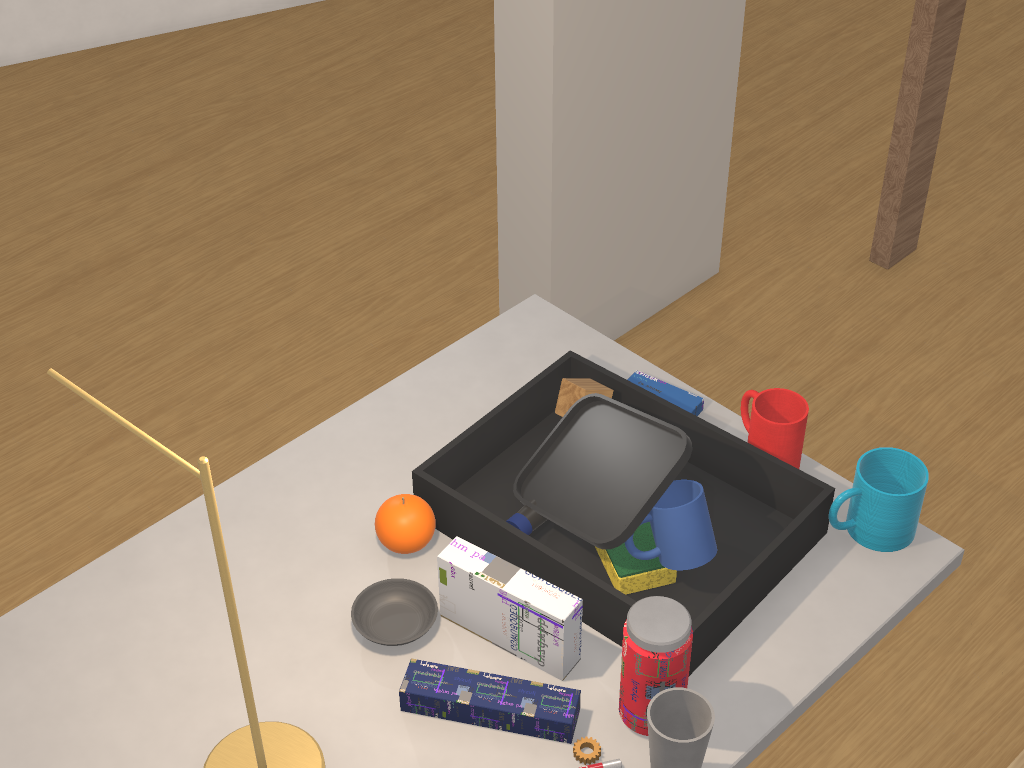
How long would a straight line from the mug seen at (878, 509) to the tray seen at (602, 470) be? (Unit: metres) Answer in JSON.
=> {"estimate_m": 0.32}
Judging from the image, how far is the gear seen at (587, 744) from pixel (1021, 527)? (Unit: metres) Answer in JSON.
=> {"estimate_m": 1.75}
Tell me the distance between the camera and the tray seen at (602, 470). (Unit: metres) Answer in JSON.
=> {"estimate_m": 1.74}
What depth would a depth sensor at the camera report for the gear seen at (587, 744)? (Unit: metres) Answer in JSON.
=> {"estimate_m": 1.56}
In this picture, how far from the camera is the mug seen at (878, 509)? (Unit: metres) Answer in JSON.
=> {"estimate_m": 1.74}
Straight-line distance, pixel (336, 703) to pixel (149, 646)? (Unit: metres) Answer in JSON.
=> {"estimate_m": 0.23}
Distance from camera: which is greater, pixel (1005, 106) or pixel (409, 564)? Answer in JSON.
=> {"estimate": "pixel (1005, 106)"}
